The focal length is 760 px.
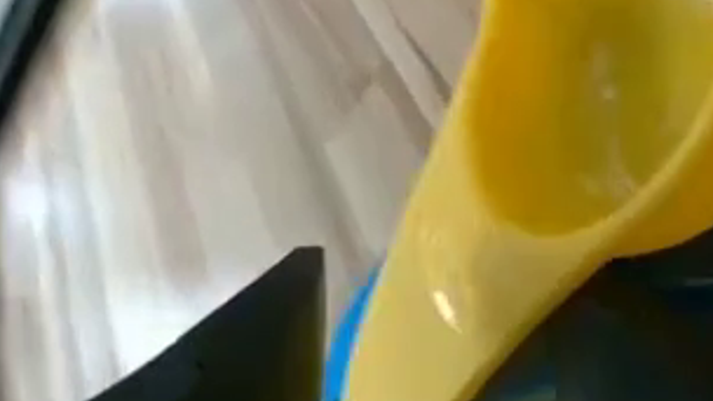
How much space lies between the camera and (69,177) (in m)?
0.508

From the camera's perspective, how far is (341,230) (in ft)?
0.905

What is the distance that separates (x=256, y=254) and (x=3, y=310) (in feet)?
1.088

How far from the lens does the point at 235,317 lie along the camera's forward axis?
81mm

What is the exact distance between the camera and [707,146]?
84 mm

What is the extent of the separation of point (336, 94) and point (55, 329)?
0.283m

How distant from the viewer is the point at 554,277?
0.091 meters

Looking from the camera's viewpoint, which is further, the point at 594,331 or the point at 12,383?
the point at 12,383

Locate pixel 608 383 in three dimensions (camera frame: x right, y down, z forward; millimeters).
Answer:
(28, 20, 84)

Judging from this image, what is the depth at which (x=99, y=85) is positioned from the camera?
0.496 meters

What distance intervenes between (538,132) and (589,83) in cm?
1.1

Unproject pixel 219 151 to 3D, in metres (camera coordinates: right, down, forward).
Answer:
(-0.064, -0.023, 0.357)

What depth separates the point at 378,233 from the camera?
0.851 ft

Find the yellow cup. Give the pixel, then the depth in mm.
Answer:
[627,76], 110 mm

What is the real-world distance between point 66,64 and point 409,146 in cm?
38.9

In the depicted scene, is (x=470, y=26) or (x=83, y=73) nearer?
(x=470, y=26)

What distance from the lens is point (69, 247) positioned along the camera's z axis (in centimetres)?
48.3

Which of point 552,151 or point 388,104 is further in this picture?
point 388,104
